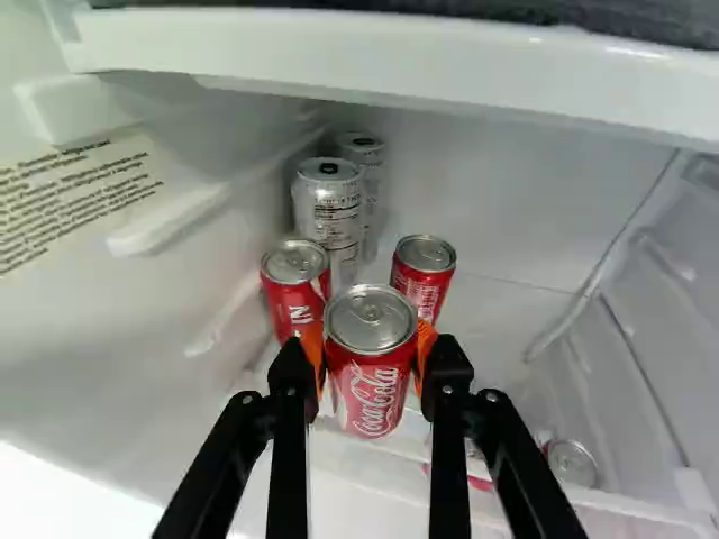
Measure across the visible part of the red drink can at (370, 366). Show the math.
Real span ≈ 9.2 cm
Endpoints: (370, 285), (370, 437)
Span in pixels = 437 - 285 = 152 px
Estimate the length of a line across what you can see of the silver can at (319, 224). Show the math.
Real span ≈ 5.9 cm
Endpoints: (296, 224), (361, 224)
Span in pixels = 361 - 296 = 65 px
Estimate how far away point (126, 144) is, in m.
0.11
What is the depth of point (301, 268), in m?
0.21
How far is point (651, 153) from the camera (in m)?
0.26
